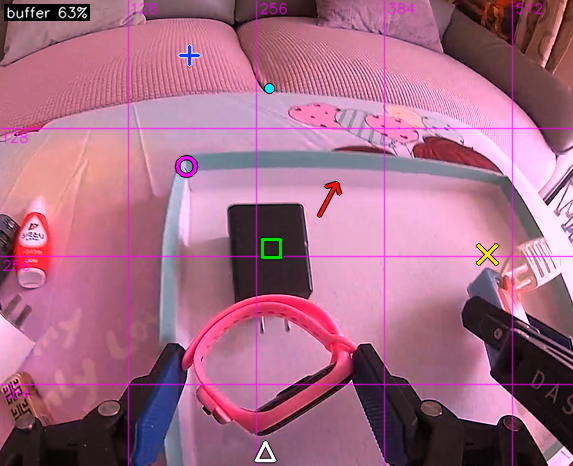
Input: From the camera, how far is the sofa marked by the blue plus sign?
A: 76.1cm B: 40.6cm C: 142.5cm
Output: B
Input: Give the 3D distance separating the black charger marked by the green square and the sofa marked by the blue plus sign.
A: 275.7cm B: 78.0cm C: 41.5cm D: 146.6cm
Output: C
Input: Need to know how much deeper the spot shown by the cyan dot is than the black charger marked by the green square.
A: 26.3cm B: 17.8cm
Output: A
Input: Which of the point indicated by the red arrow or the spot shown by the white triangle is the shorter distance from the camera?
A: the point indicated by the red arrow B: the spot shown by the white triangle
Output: B
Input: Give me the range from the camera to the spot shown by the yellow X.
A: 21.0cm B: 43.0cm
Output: A
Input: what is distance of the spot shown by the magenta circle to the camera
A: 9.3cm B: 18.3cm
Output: B
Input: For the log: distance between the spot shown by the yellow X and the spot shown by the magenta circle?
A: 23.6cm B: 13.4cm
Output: A
